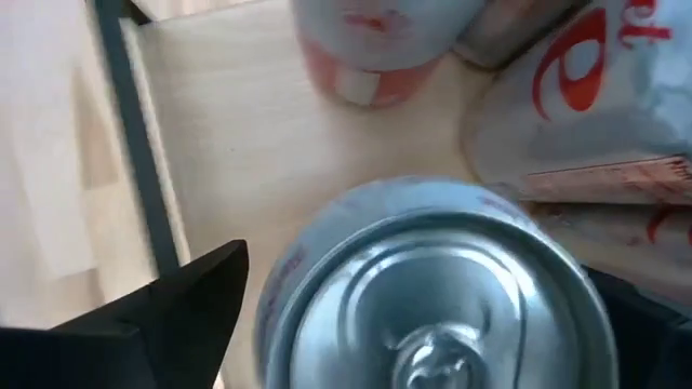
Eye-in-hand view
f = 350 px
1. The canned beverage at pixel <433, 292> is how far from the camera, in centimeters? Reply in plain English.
In this image, the depth of the canned beverage at pixel <433, 292> is roughly 6.0 centimeters.
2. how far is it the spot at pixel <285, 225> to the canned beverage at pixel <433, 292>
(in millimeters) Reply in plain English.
The straight-line distance between the spot at pixel <285, 225> and the canned beverage at pixel <433, 292> is 123 millimeters.
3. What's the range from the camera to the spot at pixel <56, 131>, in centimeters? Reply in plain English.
The distance from the camera to the spot at pixel <56, 131> is 30.9 centimeters.
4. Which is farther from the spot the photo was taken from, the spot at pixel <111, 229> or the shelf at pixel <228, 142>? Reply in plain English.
For the spot at pixel <111, 229> versus the shelf at pixel <228, 142>, the deeper object is the spot at pixel <111, 229>.
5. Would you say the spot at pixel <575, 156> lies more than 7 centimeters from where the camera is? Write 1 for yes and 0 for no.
1
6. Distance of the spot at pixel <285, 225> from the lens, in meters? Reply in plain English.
From where the picture was taken, the spot at pixel <285, 225> is about 0.173 meters away.
